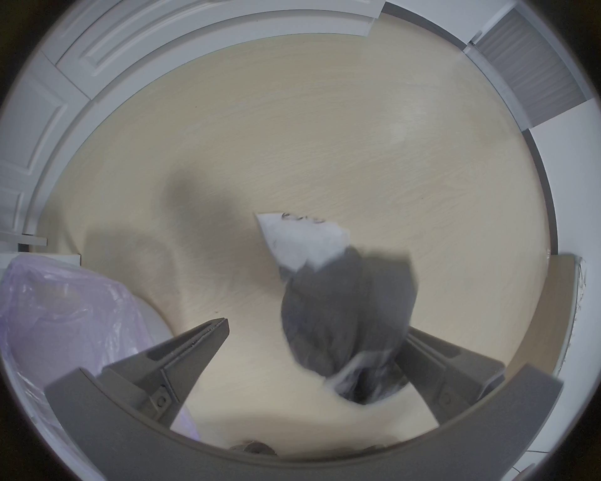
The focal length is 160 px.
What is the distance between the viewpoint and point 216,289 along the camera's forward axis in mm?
201

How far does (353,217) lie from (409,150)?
0.18 m

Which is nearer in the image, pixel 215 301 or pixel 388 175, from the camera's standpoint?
pixel 215 301

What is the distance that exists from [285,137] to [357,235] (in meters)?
0.18

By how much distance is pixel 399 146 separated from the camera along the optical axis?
0.24 m

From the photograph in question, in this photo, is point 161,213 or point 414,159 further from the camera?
point 414,159

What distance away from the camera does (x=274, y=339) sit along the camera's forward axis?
0.20m

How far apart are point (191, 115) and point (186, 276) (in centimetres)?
27.6

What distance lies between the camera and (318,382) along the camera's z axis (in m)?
0.21

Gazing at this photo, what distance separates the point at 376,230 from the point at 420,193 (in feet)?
0.39

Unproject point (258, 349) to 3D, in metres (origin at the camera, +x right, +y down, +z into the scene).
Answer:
(-0.060, 0.156, 0.201)

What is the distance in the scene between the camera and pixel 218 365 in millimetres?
195

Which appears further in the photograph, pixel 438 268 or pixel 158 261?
pixel 438 268

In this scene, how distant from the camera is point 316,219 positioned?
0.707 ft

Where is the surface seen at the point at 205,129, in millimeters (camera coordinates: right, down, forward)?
(-155, -183, 209)

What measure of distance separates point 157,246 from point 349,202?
294 mm

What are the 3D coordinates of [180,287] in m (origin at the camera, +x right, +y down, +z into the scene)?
(-0.174, 0.067, 0.196)

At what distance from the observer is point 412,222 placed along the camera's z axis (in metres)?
0.23

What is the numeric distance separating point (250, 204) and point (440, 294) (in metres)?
0.36

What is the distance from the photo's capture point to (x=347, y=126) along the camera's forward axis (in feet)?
0.76

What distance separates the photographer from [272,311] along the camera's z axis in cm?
20.6
